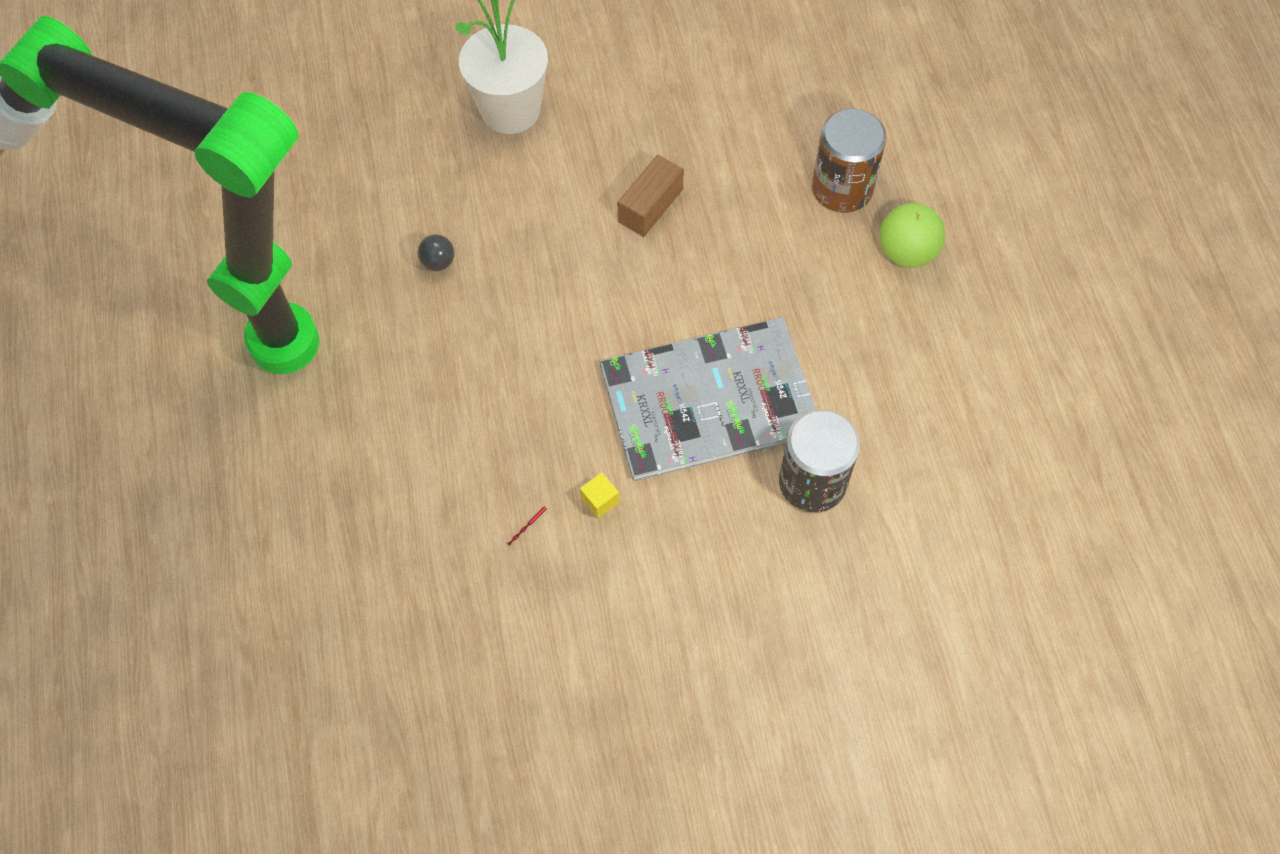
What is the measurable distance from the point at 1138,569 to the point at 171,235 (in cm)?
116.0

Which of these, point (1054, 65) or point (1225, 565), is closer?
point (1225, 565)

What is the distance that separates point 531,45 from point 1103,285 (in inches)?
28.58

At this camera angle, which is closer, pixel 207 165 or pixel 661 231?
pixel 207 165

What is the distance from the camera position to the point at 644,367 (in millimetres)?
1571

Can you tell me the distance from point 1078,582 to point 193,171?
44.57 inches

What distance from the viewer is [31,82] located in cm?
134.2

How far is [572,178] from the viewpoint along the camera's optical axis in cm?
169.5

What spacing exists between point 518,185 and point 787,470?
1.666ft

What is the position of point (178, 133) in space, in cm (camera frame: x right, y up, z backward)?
(-40.0, 25.5, -121.8)

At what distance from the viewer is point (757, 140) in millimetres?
1717

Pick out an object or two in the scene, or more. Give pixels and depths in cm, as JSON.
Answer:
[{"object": "block", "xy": [650, 195], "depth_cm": 163.1}, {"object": "book", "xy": [706, 397], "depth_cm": 155.4}]

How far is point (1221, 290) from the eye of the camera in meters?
1.622

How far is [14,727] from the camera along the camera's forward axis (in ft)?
4.650

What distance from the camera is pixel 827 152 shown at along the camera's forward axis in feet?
5.198

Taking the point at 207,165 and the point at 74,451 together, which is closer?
the point at 207,165

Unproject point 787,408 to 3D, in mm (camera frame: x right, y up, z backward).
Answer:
(163, 20, -1548)

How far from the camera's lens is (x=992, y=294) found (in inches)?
63.86
